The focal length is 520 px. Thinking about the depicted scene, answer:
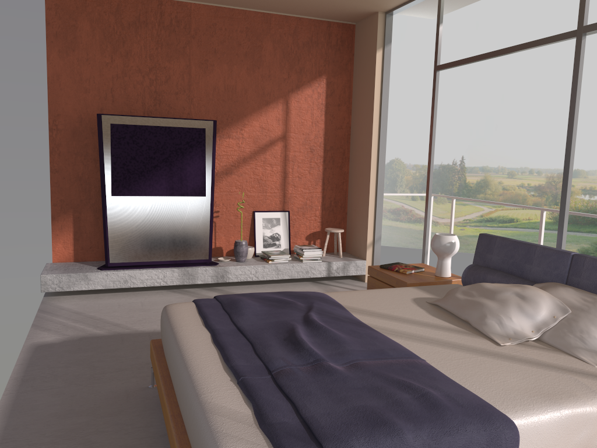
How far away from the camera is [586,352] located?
2.48m

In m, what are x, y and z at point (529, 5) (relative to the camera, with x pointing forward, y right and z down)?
(20.36, 9.10, -8.60)

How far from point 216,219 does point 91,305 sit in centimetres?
176

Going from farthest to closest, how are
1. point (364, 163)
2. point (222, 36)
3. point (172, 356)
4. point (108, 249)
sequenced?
point (364, 163)
point (222, 36)
point (108, 249)
point (172, 356)

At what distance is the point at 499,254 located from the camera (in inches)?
144

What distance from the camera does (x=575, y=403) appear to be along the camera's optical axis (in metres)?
2.01

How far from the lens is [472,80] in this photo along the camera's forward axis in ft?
70.0

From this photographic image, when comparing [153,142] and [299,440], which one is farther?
[153,142]

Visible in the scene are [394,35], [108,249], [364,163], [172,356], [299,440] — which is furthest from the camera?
[394,35]

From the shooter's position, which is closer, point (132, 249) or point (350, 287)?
point (132, 249)

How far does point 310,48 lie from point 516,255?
12.6 feet

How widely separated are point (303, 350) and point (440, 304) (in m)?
1.24

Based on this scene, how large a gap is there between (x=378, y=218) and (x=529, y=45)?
2.70 metres

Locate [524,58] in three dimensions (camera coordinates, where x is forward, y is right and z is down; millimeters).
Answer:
(20618, 9009, -6615)

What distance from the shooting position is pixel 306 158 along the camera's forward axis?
21.1ft

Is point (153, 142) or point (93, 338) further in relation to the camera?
point (153, 142)

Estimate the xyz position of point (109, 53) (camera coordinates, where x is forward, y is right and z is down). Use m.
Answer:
(5.50, -2.01, -1.81)

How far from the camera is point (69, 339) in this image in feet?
13.4

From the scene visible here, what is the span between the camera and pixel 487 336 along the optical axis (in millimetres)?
2745

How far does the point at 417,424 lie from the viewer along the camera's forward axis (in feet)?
5.74

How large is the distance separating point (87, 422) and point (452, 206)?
4.58m

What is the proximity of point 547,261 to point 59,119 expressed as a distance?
189 inches

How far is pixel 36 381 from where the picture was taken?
3322mm
